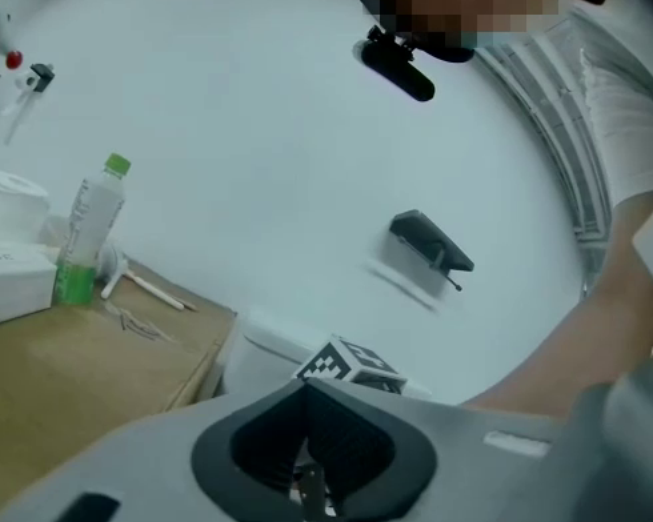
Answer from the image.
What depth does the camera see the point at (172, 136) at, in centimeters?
About 42.2 centimeters.
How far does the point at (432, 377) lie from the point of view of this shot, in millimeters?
About 649 millimeters from the camera.
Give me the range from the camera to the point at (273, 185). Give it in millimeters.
Estimated at 500 millimeters.
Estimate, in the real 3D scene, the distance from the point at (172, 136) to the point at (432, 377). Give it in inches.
My estimate is 45.5 inches.
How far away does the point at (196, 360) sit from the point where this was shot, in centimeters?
Maybe 19.6 centimeters.
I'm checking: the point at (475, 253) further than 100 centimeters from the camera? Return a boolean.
False
